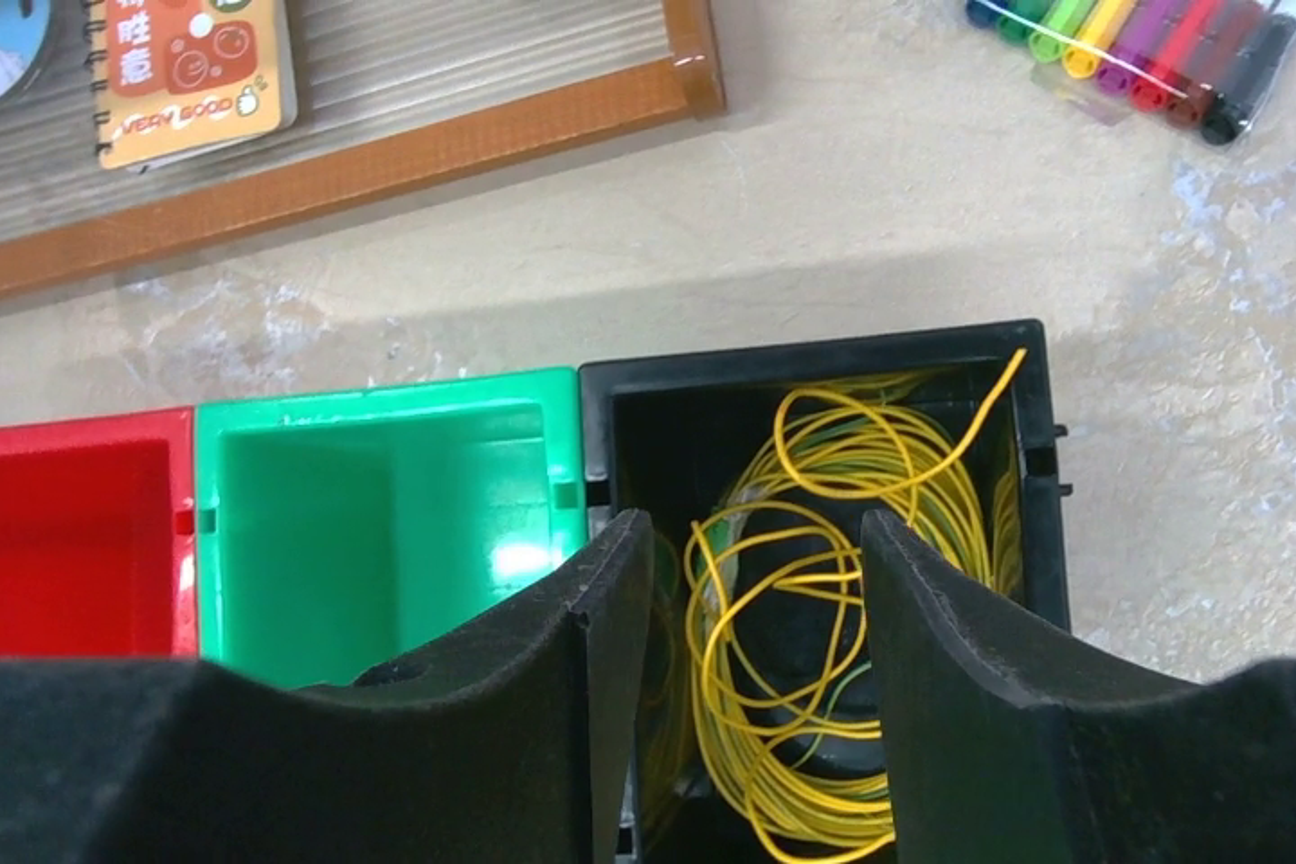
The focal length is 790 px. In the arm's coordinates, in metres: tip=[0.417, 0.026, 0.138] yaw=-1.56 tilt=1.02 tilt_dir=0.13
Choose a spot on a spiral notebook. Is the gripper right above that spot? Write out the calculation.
Spiral notebook: at (189, 62)
Going straight down, the gripper lands at: (822, 527)
Offset right in the picture ≈ -0.239 m
Offset up in the picture ≈ 0.178 m
Picture right, in the arm's axes = (cos(yaw), sin(yaw)) = (cos(-1.56), sin(-1.56)) = (0.011, -1.000)
Picture up, in the arm's axes = (-sin(yaw), cos(yaw)) = (1.000, 0.011)
Move = offset right * picture right + offset up * picture up = -0.239 * (0.011, -1.000) + 0.178 * (1.000, 0.011) = (0.175, 0.241) m
Target = tip + move = (0.417, 0.026) + (0.175, 0.241) = (0.592, 0.267) m
Length of the move = sqrt(0.175^2 + 0.241^2) = 0.298 m
Lined up (within 0.02 m)? 0.298 >= 0.02, so no
